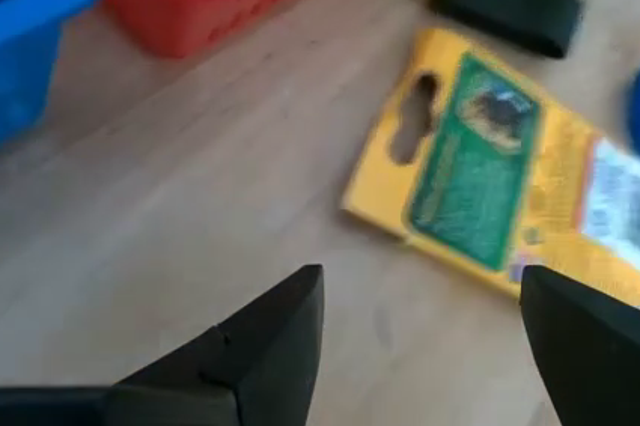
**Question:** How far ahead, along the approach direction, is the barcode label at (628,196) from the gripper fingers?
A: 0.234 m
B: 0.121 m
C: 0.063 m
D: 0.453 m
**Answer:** C

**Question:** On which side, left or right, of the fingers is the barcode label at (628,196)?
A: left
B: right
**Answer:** B

